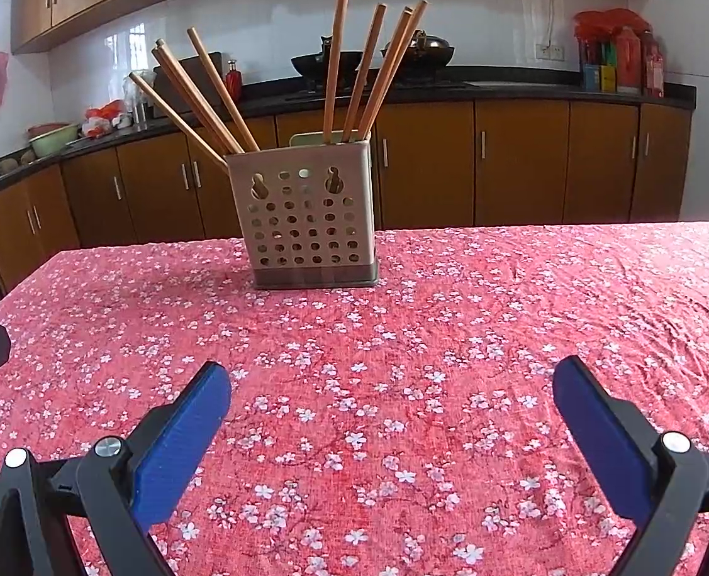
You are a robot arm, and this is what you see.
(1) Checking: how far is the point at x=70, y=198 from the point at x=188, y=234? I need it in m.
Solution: ~0.72 m
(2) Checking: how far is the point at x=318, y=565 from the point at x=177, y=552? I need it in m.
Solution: ~0.08 m
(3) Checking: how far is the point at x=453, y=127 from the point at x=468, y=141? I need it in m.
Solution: ~0.08 m
